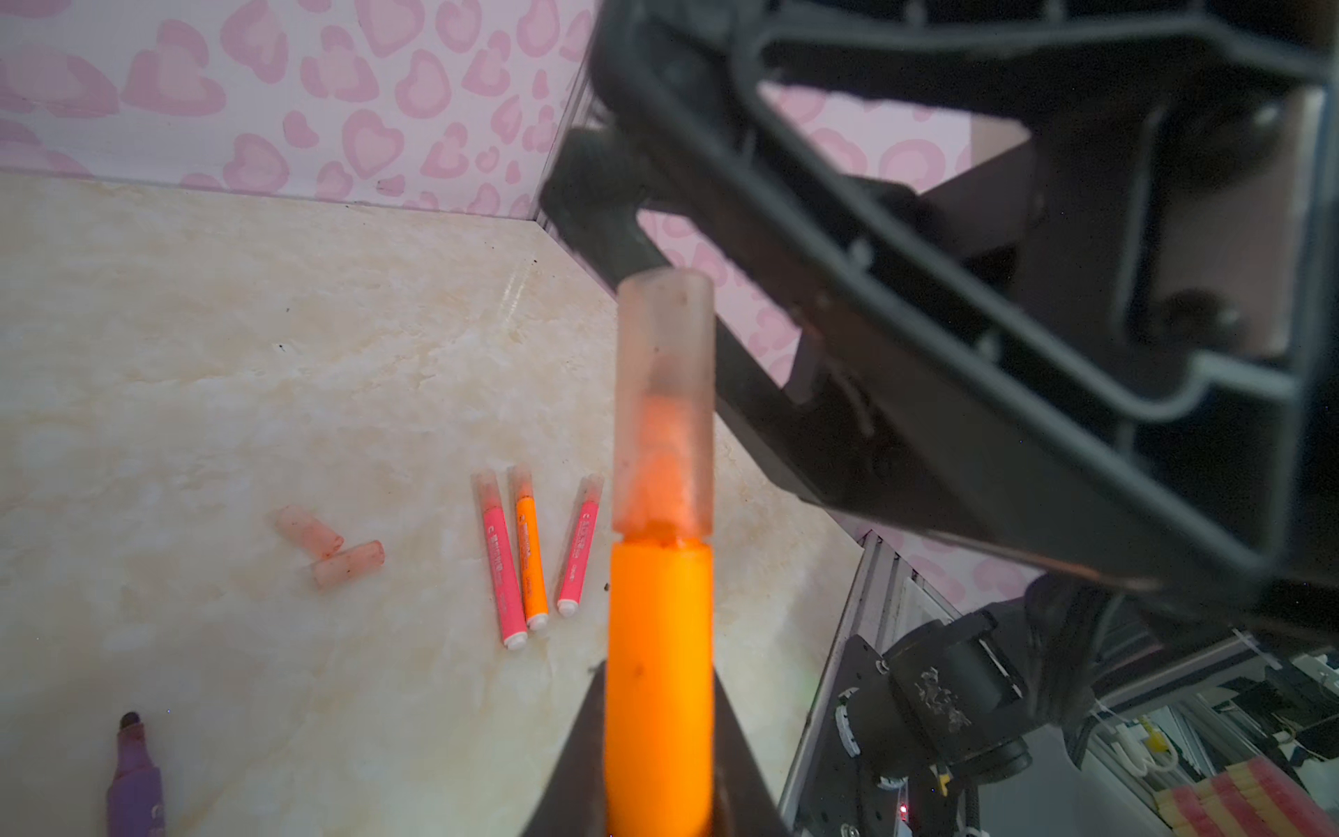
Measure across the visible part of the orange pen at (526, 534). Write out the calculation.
Real size ≈ 13.8 cm
Edges: (519, 465), (538, 630)
Size in the image = √((538 − 519)² + (630 − 465)²) = 166 px
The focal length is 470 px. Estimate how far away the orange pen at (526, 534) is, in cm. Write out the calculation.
Distance = focal length × real size ÷ size in the image = 470 × 13.8 ÷ 166 = 39.1 cm
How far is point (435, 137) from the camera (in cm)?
62.1
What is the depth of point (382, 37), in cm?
50.8
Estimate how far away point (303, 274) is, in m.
0.45
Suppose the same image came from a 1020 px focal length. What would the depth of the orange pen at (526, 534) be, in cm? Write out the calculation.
Distance = focal length × real size ÷ size in the image = 1020 × 13.8 ÷ 166 = 84.8 cm
